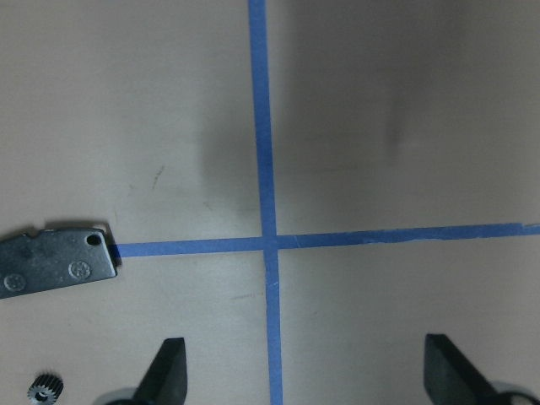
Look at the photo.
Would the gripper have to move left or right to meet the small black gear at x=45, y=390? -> left
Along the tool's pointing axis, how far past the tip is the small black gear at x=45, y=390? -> 122 mm
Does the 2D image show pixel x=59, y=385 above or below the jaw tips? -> below
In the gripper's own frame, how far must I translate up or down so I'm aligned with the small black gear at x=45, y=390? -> down 96 mm
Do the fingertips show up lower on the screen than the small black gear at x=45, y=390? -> no
